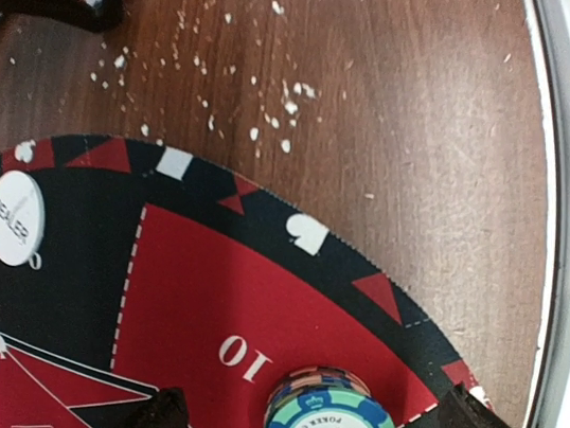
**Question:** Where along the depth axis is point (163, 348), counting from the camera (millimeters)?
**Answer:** Approx. 132 mm

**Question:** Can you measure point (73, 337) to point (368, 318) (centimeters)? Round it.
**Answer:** Approx. 13 cm

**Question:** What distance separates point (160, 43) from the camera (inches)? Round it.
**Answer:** Approx. 6 in

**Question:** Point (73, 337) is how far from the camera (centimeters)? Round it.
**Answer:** Approx. 14 cm

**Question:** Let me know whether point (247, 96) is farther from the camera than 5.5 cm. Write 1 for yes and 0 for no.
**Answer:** 1

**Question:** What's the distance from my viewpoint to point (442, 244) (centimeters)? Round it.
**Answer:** Approx. 12 cm

